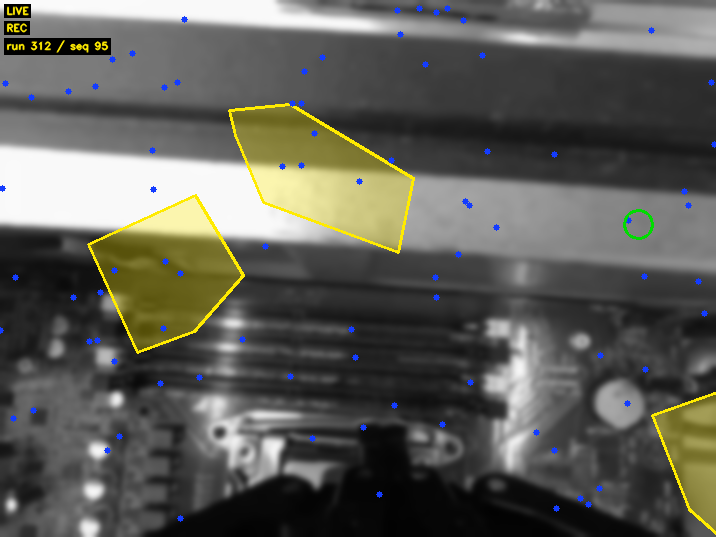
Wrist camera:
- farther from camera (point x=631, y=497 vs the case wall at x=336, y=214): Point x=631, y=497.
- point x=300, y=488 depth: 10 cm.
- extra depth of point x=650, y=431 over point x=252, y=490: 8 cm.
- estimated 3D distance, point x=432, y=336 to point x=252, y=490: 10 cm.
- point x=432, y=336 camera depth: 18 cm.
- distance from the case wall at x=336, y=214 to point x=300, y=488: 9 cm.
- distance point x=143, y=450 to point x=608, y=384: 19 cm.
